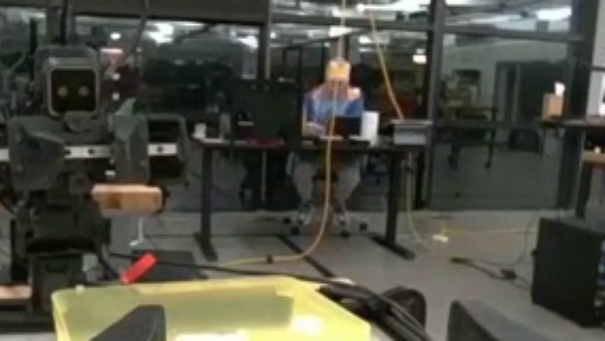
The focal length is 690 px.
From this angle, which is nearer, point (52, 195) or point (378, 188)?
point (52, 195)

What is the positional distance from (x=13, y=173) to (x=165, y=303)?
224 mm

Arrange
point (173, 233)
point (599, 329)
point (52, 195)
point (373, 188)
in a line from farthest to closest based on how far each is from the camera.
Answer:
point (373, 188)
point (173, 233)
point (599, 329)
point (52, 195)

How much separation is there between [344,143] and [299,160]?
0.508 metres

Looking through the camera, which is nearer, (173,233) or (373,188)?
(173,233)

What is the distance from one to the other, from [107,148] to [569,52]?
214.21 inches

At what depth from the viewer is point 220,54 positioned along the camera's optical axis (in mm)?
4753

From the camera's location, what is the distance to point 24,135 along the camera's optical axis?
58.2cm

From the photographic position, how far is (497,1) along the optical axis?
5.366m

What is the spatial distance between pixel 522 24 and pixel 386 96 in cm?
124.5

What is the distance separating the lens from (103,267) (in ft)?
2.392

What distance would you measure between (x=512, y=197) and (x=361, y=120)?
1751 millimetres

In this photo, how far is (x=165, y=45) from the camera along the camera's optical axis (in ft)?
15.229

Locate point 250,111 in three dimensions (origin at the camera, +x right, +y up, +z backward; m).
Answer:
(-0.320, 0.346, -4.202)

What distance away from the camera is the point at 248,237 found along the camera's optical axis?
4.824 meters

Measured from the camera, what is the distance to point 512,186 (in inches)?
218.10

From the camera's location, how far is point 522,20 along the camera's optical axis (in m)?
5.421

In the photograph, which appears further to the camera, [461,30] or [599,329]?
[461,30]

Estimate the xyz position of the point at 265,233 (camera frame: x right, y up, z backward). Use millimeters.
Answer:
(-270, -447, -4894)

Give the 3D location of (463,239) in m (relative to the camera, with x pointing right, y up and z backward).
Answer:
(1.178, -0.518, -5.203)

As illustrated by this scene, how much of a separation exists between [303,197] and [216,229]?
0.651m

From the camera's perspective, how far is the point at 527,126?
5310 mm

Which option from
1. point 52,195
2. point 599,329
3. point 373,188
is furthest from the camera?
point 373,188
